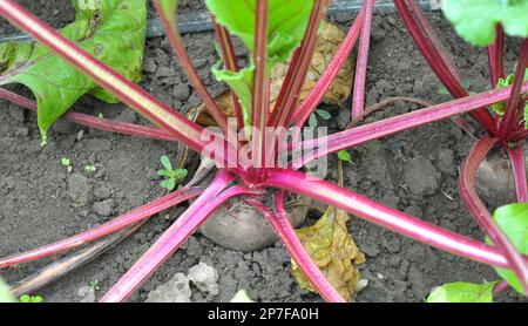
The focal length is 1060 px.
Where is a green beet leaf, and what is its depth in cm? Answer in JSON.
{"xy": [462, 292], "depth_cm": 66.9}
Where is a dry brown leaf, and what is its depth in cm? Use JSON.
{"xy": [313, 75], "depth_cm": 81.6}
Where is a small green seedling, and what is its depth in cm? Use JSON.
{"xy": [170, 174], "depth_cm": 77.5}
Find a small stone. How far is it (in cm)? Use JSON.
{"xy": [171, 291], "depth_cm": 74.5}
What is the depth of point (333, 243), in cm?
75.5
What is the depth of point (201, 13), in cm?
86.5
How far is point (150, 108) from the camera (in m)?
0.64
